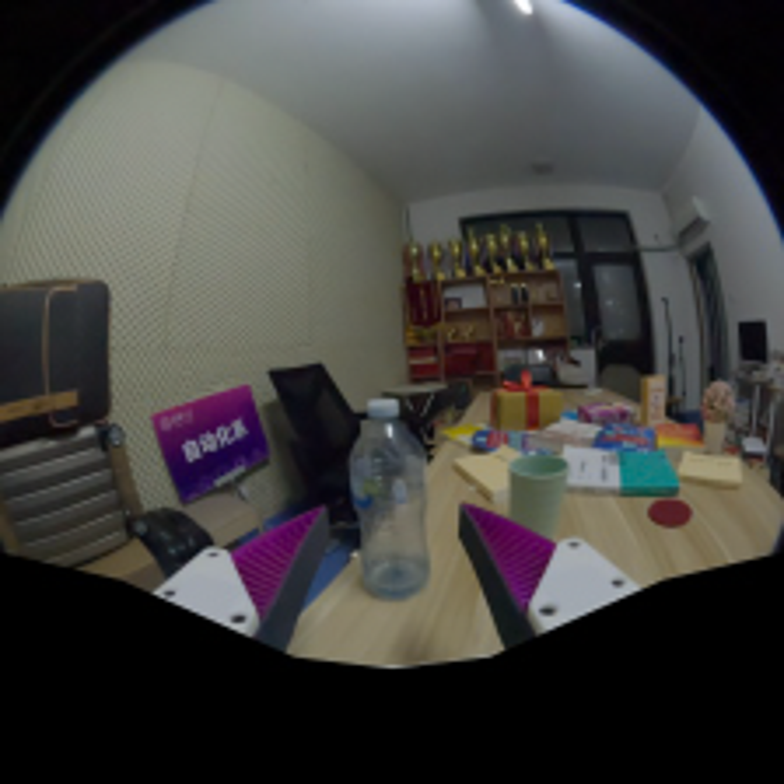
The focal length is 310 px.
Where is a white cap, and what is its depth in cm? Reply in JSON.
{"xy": [383, 407], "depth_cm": 28.2}
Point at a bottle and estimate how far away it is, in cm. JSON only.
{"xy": [386, 467], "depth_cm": 26.5}
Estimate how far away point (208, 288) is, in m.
1.238
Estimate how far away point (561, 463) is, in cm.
34.7
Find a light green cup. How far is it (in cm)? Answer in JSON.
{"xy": [537, 484], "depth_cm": 31.8}
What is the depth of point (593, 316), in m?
2.942
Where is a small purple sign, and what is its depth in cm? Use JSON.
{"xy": [204, 439], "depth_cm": 119.9}
